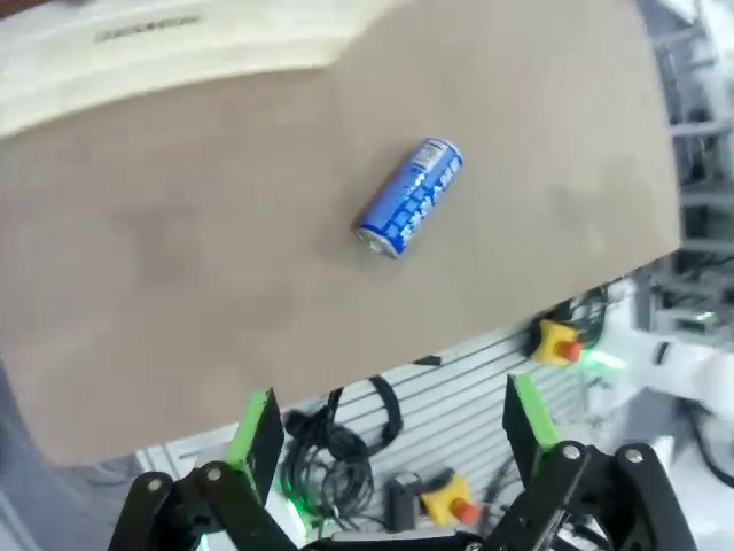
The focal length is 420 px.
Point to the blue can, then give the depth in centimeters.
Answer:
(410,198), 40.5 centimeters

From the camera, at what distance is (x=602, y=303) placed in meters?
0.812

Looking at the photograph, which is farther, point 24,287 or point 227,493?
point 24,287

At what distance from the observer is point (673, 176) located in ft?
2.417

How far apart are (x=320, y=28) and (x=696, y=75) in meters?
3.756

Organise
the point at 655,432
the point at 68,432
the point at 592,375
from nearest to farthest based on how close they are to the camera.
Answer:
the point at 68,432
the point at 592,375
the point at 655,432

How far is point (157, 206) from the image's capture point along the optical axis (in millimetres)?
351

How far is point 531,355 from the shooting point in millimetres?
760

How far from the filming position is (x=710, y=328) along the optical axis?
197.1 cm

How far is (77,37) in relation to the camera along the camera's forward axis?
0.184 meters

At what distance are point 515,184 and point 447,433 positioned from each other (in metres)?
0.436

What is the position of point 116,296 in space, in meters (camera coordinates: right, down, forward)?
(-0.240, 0.014, 0.343)

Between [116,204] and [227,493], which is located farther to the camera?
[116,204]

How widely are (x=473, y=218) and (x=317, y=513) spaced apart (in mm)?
464

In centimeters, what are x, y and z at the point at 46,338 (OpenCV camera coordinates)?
(-31.4, 5.4, 31.5)

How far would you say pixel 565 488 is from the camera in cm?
8.0

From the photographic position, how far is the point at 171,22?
21.9 centimetres

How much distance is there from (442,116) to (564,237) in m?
0.268
